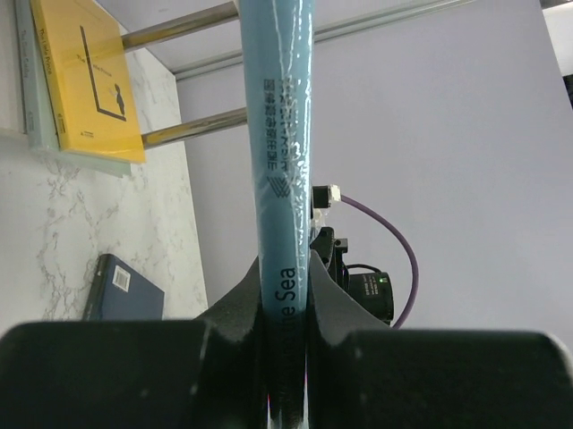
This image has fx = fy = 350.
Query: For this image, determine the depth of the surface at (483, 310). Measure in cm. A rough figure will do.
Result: 79 cm
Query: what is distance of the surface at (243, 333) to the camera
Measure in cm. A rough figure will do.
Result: 7 cm
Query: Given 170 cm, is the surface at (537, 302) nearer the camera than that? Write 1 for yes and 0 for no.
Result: 1
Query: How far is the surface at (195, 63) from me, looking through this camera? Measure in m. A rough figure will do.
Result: 0.93 m
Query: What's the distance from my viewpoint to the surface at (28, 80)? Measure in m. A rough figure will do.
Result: 0.37 m
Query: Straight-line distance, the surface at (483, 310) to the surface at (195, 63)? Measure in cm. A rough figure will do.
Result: 94 cm
